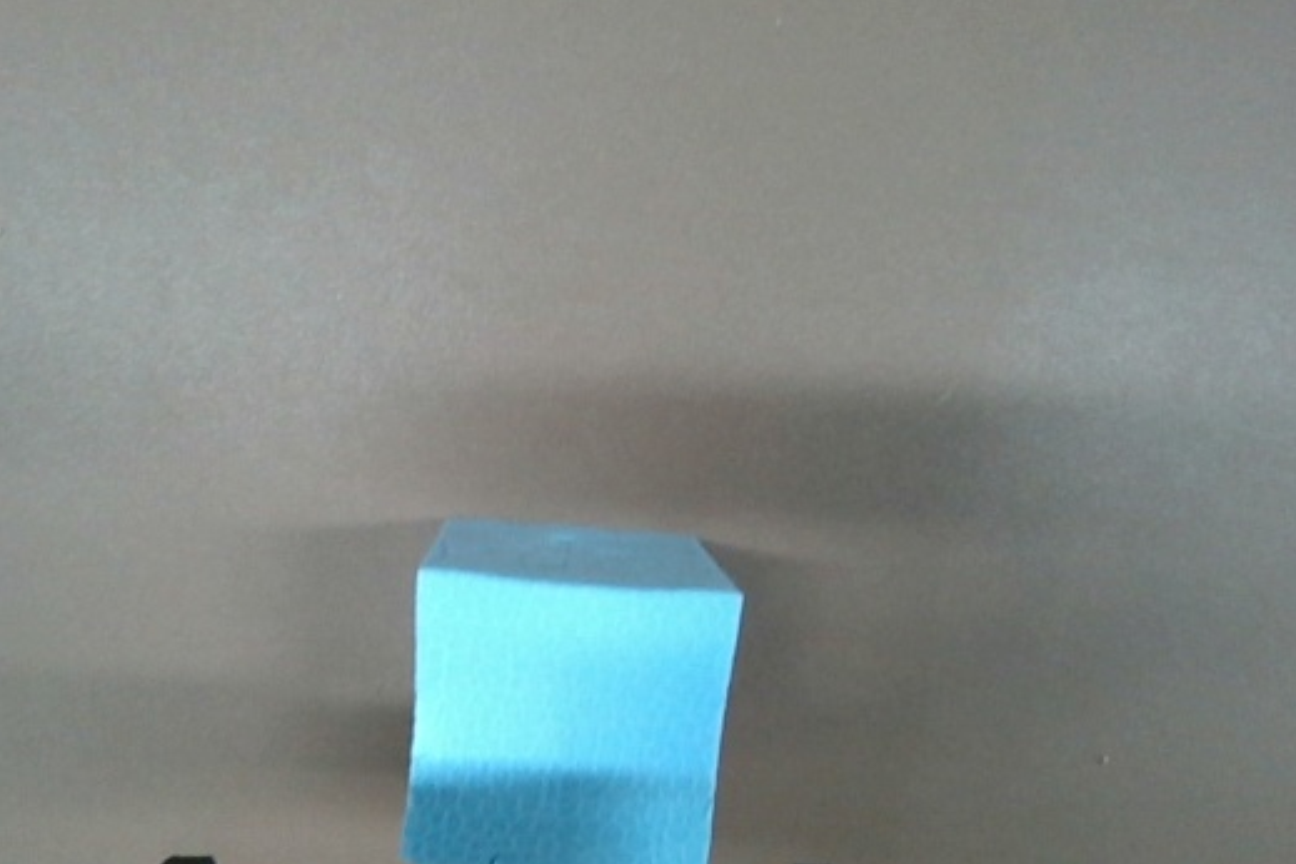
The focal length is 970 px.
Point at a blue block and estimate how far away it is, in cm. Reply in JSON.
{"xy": [575, 648], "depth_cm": 17.2}
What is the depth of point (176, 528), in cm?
22.6
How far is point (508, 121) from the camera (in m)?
0.213
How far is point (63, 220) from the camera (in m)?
0.214
